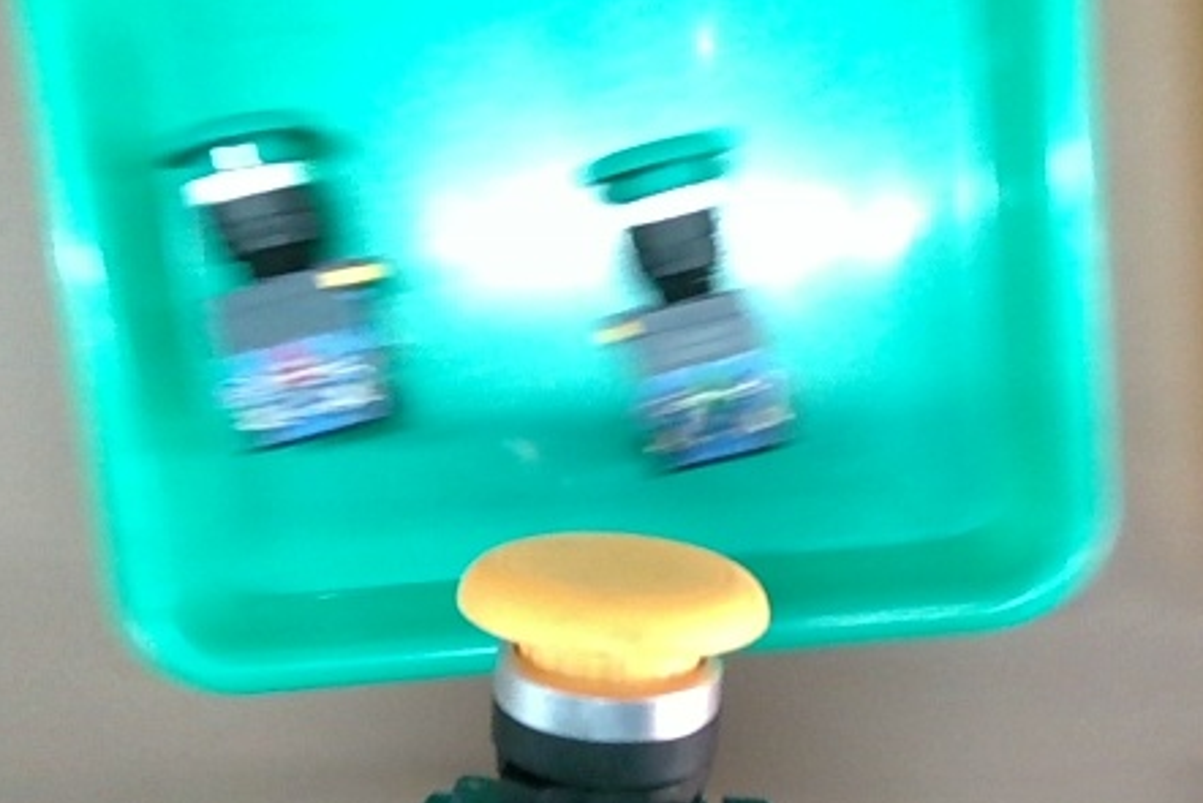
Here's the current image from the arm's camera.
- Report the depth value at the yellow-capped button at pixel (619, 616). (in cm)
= 13.6
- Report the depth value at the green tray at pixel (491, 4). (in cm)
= 27.1
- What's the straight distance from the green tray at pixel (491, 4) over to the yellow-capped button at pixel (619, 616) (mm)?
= 199
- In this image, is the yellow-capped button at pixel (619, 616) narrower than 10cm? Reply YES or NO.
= YES
